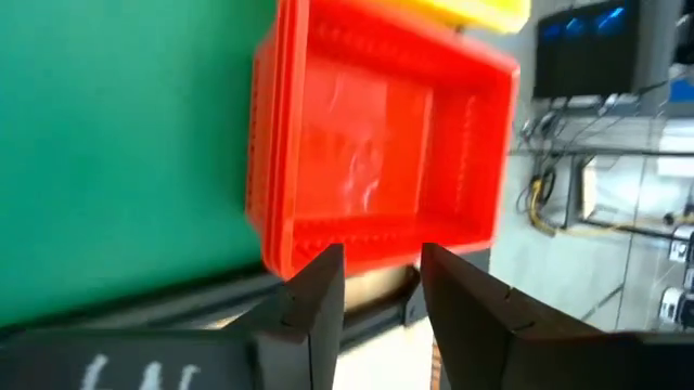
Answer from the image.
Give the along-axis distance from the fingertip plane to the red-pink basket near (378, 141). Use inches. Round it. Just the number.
5
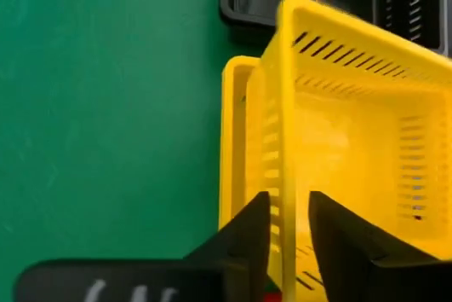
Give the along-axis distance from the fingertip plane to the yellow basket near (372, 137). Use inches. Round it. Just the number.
4
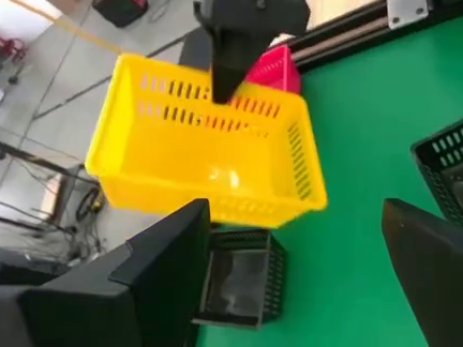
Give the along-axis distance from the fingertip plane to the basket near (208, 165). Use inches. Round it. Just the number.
7
